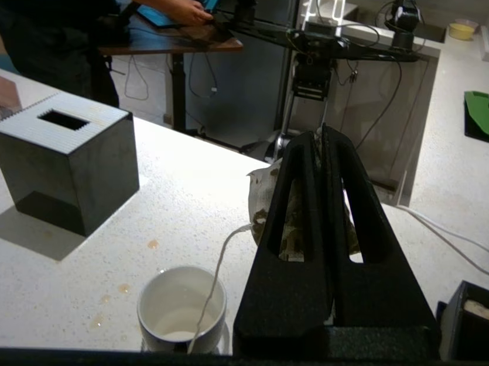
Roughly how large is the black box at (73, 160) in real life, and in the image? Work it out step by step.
Real size ≈ 21.0 cm
Opposite edges: (48, 97), (99, 225)
Size in pixels = √((99 - 48)² + (225 - 97)²) = 138 px
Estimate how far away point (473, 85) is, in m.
1.257
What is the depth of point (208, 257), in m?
0.563
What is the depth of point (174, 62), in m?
1.587
